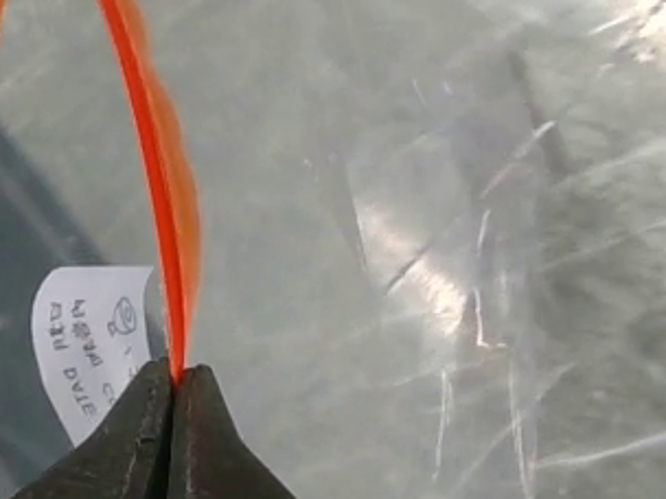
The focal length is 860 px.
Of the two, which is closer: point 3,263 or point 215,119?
point 215,119

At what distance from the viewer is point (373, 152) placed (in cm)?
41.1

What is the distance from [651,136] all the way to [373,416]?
0.555ft

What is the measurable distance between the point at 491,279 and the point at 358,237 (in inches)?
2.59

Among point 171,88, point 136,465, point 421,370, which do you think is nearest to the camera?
point 136,465

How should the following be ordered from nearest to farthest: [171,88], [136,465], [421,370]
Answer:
1. [136,465]
2. [421,370]
3. [171,88]

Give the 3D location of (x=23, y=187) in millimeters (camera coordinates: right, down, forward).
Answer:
(-191, -39, 512)

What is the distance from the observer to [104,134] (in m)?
0.485

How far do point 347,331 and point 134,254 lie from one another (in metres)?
0.135

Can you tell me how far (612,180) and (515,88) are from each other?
56 millimetres

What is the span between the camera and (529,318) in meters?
0.379

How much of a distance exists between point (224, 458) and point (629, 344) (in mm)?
295

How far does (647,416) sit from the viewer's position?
358 millimetres

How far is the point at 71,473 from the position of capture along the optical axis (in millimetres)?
89

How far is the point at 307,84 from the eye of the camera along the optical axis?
42.7 centimetres

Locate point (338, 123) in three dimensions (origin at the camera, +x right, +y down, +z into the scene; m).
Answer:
(0.002, -0.060, 0.419)

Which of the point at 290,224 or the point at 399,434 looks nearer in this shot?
the point at 399,434

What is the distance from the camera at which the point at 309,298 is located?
0.425 metres

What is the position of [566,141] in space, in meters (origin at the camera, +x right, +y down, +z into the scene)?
(0.095, -0.044, 0.373)

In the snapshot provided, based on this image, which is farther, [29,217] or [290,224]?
[29,217]

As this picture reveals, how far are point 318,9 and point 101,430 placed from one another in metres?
0.349

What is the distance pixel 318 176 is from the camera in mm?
423

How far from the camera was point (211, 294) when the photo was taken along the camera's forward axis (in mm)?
451
